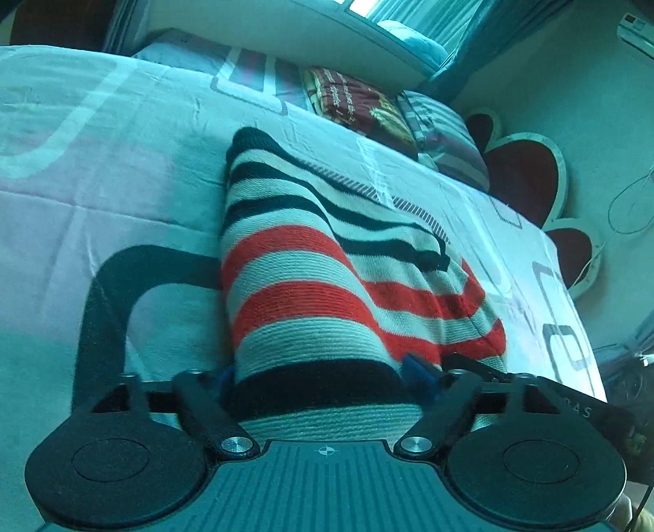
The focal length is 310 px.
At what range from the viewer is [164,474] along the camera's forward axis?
0.05 metres

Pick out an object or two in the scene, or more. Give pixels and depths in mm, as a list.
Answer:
- bed (102,172): 168 mm
- headboard (527,176): 1372 mm

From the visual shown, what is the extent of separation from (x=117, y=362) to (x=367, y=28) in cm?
188.5

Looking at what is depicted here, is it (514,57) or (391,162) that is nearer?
(391,162)

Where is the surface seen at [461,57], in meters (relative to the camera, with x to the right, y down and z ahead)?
(0.809, -1.403, 1.356)

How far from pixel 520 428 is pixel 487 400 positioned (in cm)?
2.3

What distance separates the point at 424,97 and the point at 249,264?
179.0cm

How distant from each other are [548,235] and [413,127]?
887mm

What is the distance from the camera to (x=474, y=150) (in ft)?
4.41

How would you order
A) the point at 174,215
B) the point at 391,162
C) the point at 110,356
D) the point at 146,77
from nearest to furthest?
the point at 110,356 → the point at 174,215 → the point at 146,77 → the point at 391,162

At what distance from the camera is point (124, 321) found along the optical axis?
13.6 centimetres

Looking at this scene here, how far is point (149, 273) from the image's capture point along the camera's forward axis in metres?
0.16

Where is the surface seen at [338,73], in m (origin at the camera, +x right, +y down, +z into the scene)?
(0.041, -1.007, 1.203)

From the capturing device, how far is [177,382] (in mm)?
86

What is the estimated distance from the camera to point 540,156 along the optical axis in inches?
51.13

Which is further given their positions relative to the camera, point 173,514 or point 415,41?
point 415,41

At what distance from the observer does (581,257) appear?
109.5cm

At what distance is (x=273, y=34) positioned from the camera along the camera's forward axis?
1.18 metres
